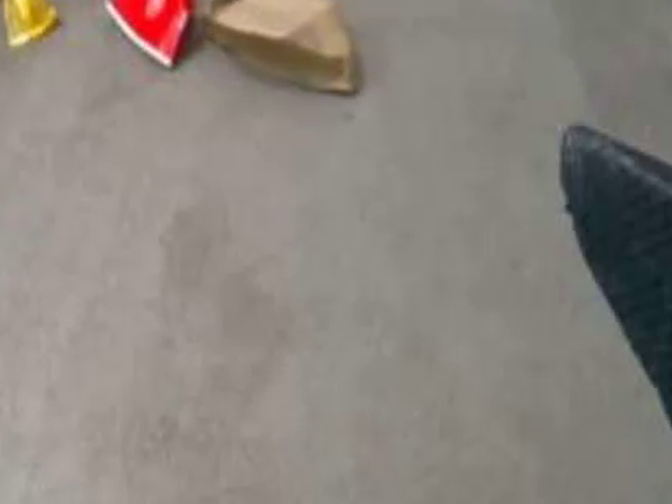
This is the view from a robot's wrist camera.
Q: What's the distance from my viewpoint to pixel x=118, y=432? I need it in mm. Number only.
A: 598
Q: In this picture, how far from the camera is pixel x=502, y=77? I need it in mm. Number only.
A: 851
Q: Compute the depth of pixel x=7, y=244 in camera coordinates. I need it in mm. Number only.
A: 744
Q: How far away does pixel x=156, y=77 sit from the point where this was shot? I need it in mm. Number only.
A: 907
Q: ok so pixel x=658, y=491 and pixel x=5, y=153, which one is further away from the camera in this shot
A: pixel x=5, y=153
